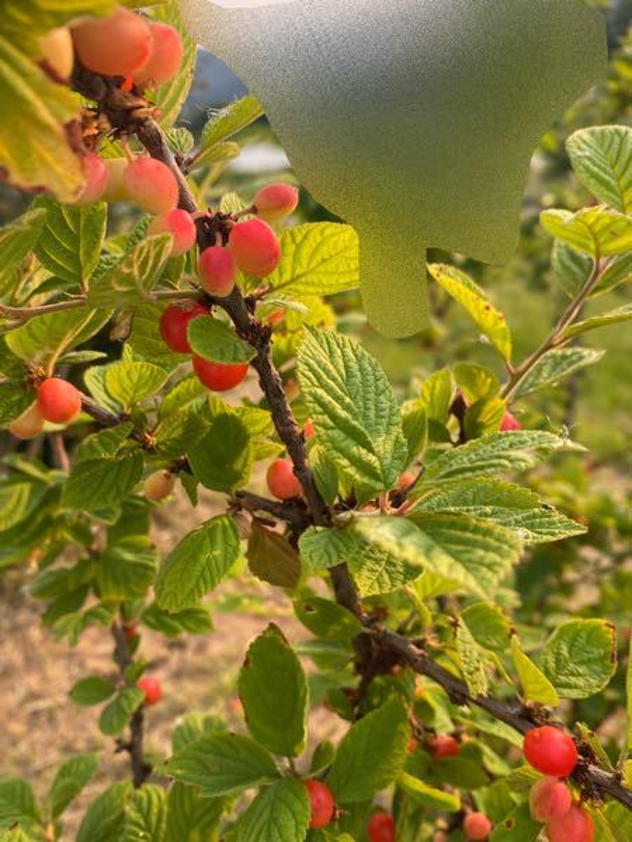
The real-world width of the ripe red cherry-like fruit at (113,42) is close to 0.014 m.
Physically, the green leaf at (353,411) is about 0.039 m in length.
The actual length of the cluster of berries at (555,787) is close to 0.028 m.
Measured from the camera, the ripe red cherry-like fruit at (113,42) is 0.217 m away.
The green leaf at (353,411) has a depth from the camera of 0.271 m.
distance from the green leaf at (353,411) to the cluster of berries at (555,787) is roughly 0.105 m
